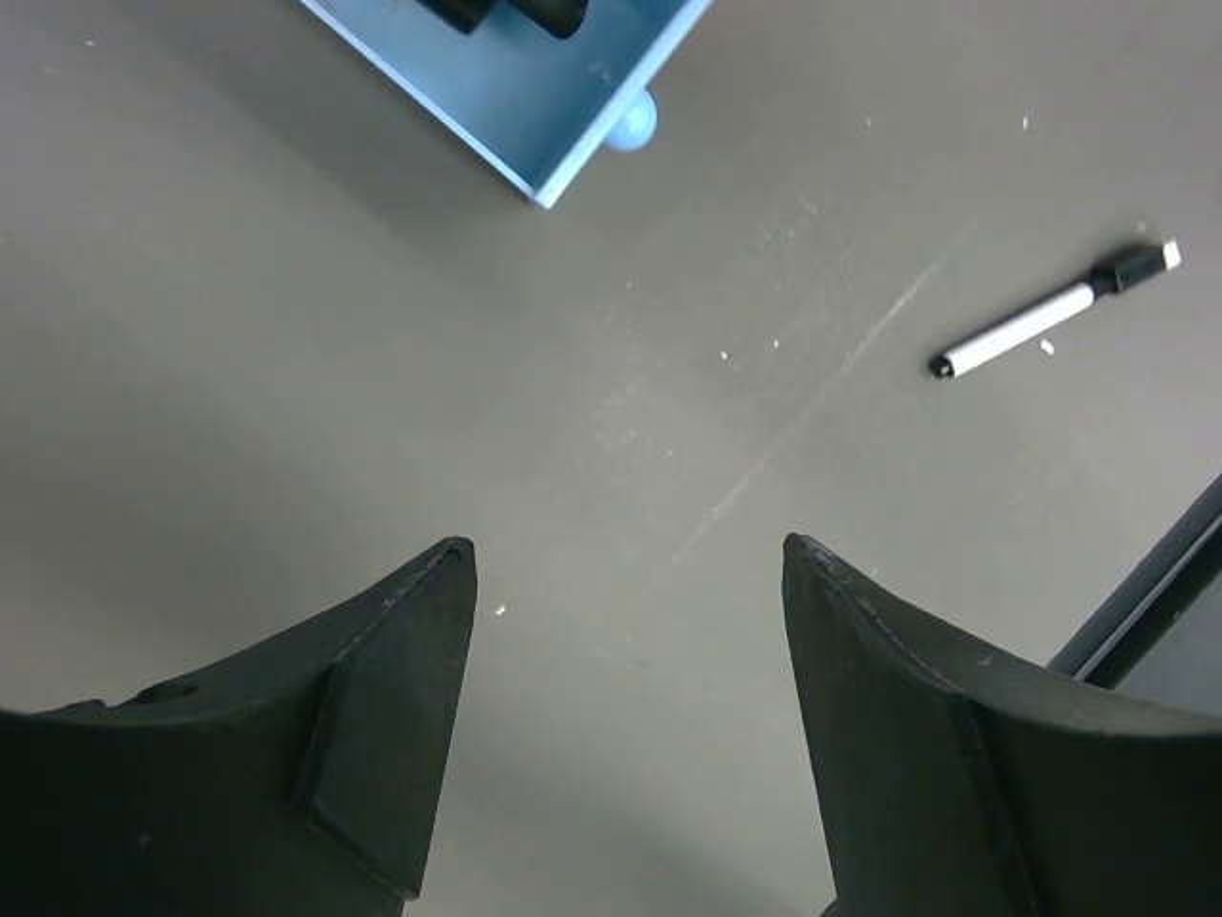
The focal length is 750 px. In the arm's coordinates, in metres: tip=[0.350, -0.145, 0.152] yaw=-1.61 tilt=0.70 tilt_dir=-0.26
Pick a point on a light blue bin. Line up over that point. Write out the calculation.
Light blue bin: pixel (537, 100)
Going straight down, the gripper lands at: (565, 444)
Offset right in the picture ≈ -0.007 m
Offset up in the picture ≈ 0.118 m
Picture right, in the arm's axes = (cos(yaw), sin(yaw)) = (cos(-1.61), sin(-1.61)) = (-0.039, -0.999)
Picture up, in the arm's axes = (-sin(yaw), cos(yaw)) = (0.999, -0.039)
Move = offset right × picture right + offset up × picture up = -0.007 × (-0.039, -0.999) + 0.118 × (0.999, -0.039) = (0.118, 0.002) m
Goal = tip + move = (0.350, -0.145) + (0.118, 0.002) = (0.468, -0.143) m
Distance to move = √(0.118² + 0.002²) = 0.118 m
Lined up already (within 0.02 m)? 0.118 ≥ 0.02, so no
